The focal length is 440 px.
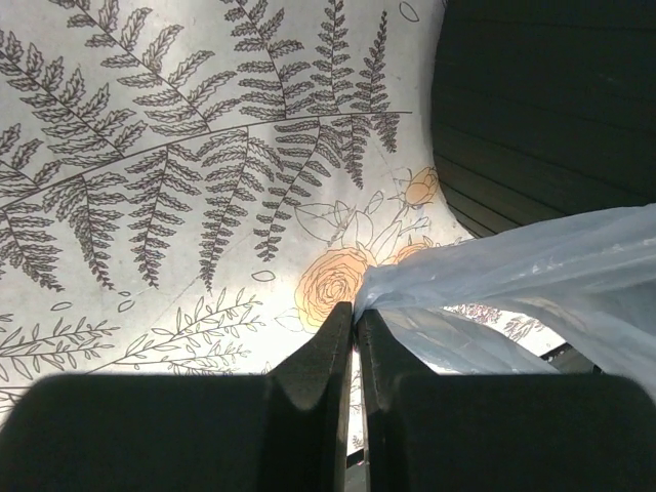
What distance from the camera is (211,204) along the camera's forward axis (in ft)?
0.468

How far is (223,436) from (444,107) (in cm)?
15.5

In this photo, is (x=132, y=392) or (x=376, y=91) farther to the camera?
(x=376, y=91)

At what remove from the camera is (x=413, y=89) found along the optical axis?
0.538 ft

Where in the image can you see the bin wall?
[623, 103]

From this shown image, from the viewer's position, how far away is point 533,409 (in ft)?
0.102

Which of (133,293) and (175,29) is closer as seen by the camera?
(175,29)

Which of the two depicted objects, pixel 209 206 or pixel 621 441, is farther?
pixel 209 206

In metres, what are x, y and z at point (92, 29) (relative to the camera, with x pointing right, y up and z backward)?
(-0.056, 0.052, -0.109)

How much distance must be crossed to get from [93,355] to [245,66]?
10.1 centimetres

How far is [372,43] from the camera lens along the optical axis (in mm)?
148

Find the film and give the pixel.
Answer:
[633, 267]

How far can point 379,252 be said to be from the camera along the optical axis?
0.625 ft

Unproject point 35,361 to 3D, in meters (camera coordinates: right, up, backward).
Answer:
(-0.085, -0.034, -0.135)

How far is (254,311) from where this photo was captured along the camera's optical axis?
6.65 inches

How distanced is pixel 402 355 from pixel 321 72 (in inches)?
3.74

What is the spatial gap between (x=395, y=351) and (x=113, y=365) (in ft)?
0.329

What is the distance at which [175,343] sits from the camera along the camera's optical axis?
0.515 ft

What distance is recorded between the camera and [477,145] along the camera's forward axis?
15.5cm
